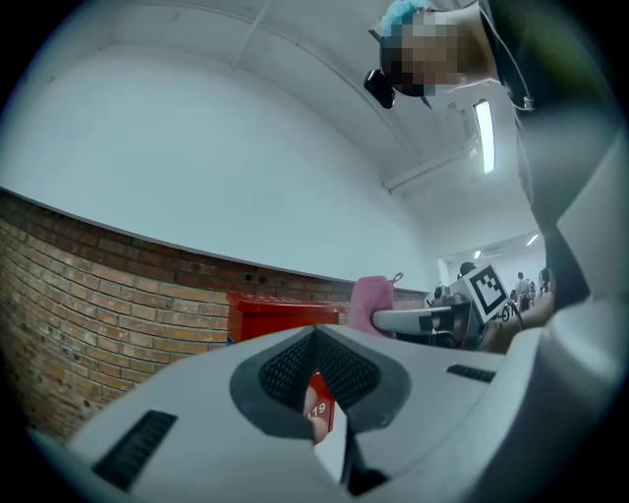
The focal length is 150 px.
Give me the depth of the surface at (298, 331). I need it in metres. ~0.100 metres.
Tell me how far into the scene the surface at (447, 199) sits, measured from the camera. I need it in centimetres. ~203.8 centimetres.
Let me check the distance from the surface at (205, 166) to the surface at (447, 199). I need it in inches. ~129.5 inches.
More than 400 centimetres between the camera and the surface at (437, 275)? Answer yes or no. No.
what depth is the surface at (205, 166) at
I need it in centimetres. ~52.1 centimetres.
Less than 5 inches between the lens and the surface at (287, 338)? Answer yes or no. Yes.
